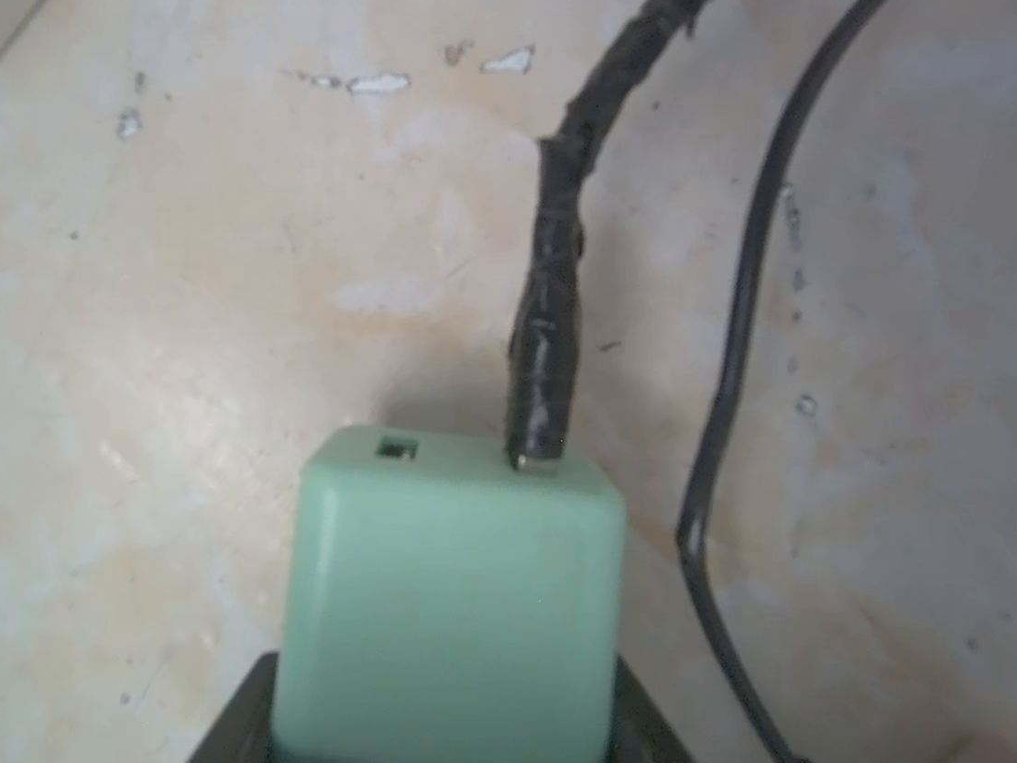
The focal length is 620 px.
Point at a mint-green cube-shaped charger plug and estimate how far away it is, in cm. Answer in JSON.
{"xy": [452, 614], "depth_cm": 7.3}
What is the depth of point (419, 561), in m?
0.073
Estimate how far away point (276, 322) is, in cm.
10.5
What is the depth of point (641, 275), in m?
0.100
